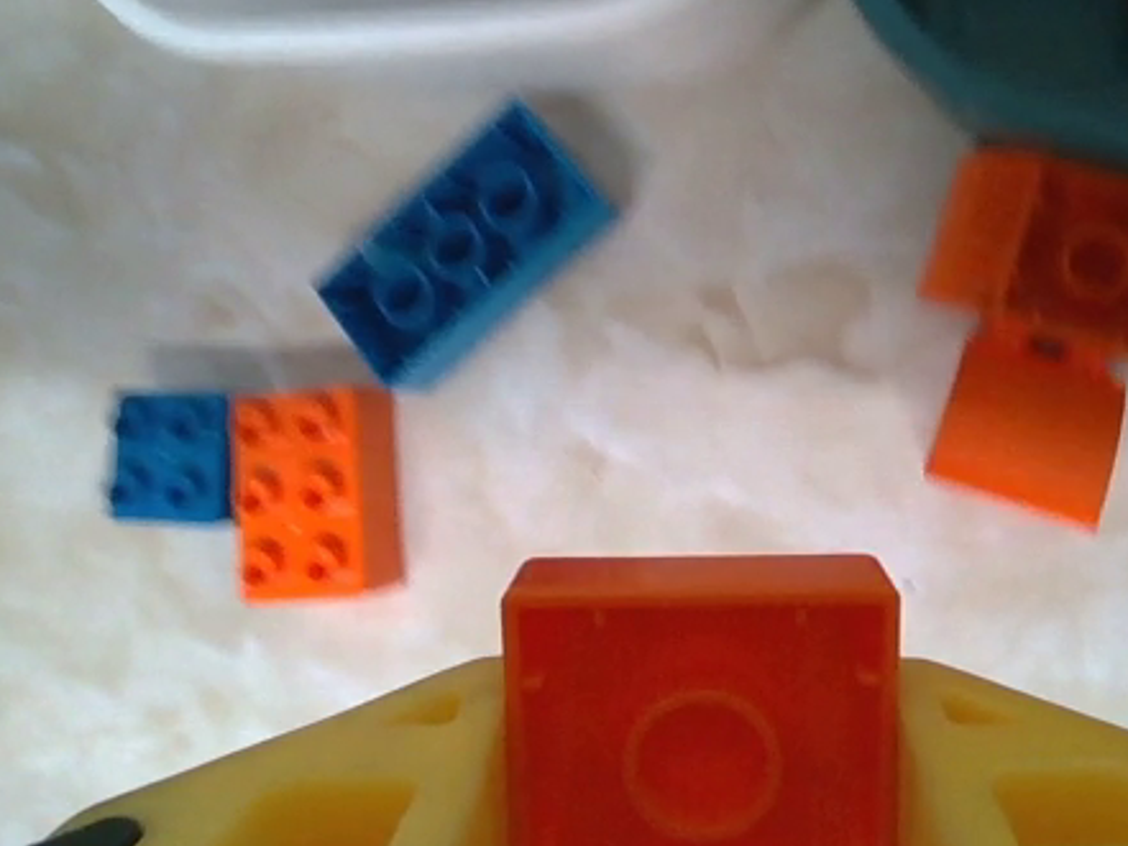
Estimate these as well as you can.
Prompt: How broad is the orange brick @ (313, 456) (cm)?
Response: approx. 3.5 centimeters

